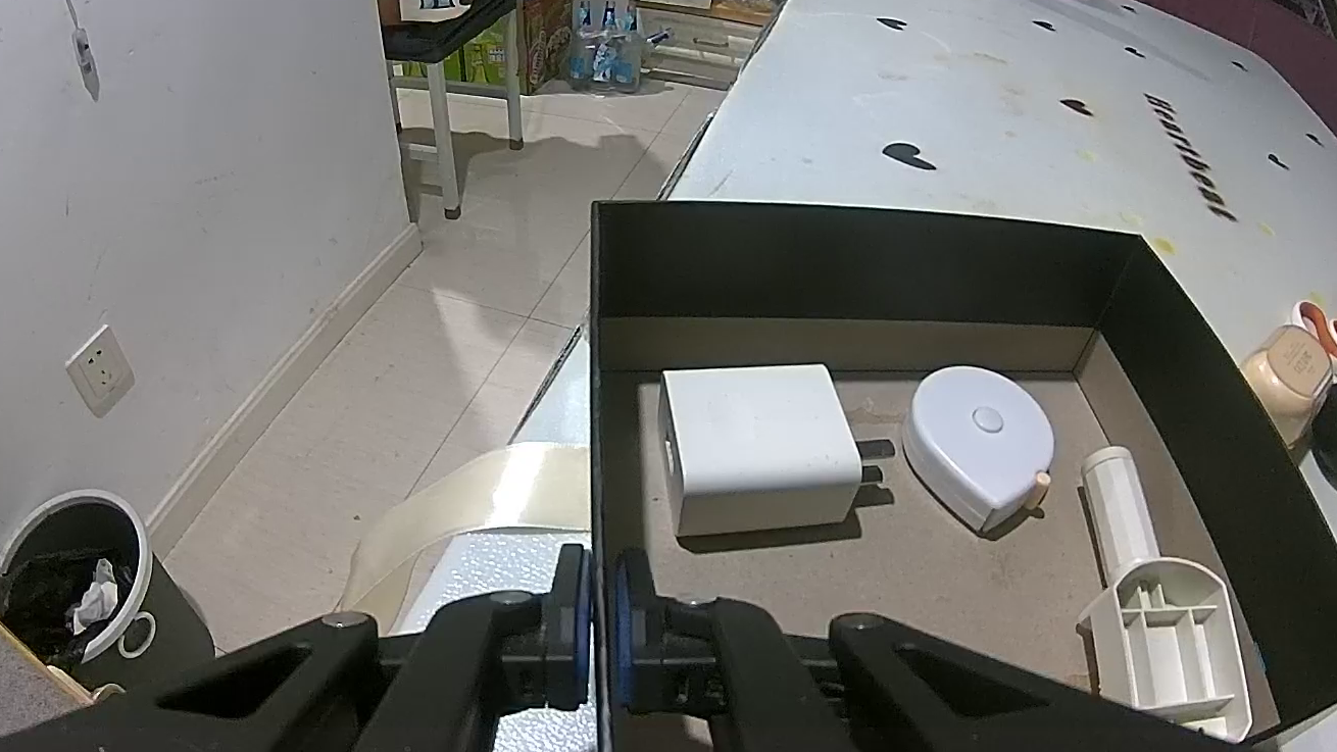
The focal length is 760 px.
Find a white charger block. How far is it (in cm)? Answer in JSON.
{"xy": [757, 445], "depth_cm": 20.1}
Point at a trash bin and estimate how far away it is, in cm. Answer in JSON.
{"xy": [156, 634], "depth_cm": 73.6}
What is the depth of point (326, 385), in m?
1.263
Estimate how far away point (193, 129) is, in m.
0.871
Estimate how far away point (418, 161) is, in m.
1.666
